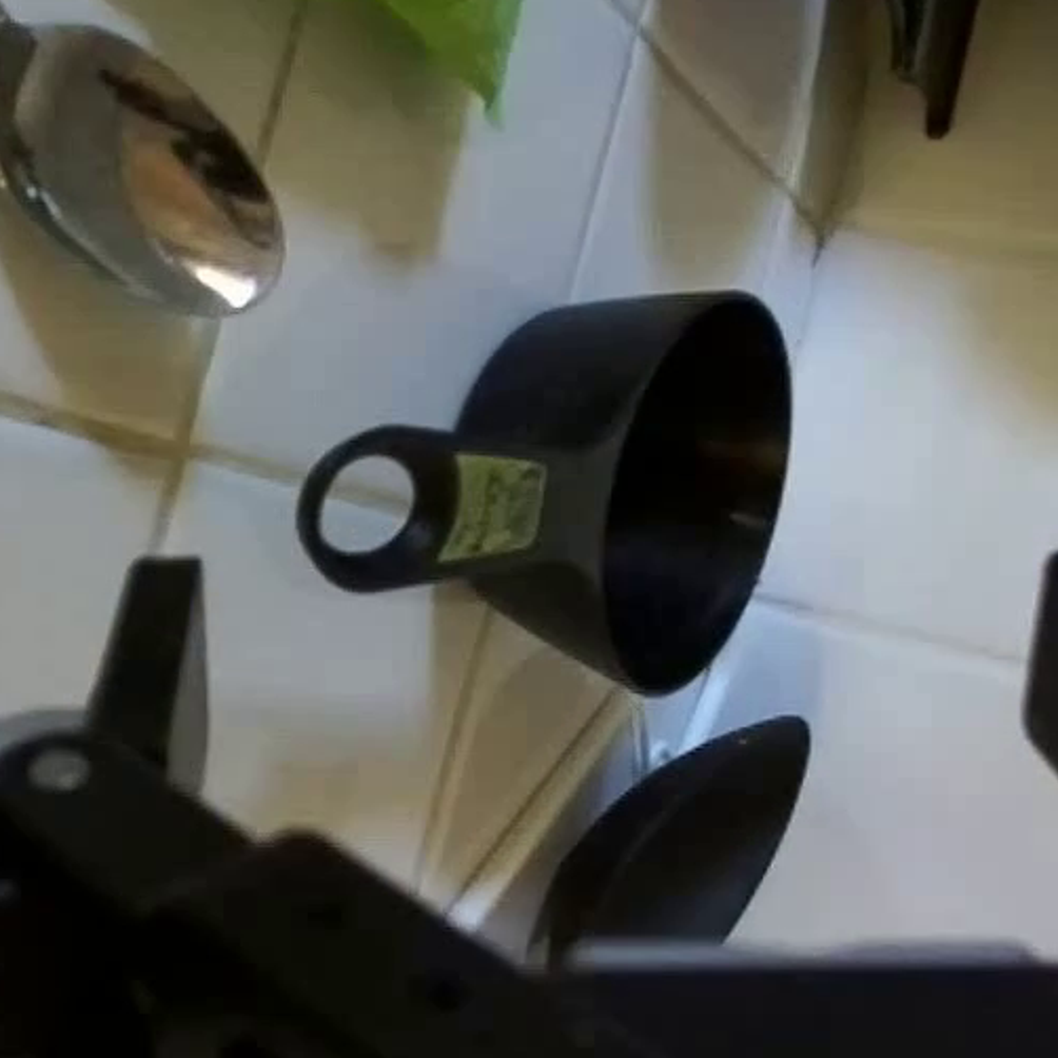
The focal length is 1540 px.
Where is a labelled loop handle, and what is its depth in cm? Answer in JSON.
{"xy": [479, 487], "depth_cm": 23.1}
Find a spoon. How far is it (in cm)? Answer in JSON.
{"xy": [123, 167], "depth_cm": 19.2}
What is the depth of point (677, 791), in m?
0.369
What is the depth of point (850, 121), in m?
0.448
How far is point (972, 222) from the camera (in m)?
0.433
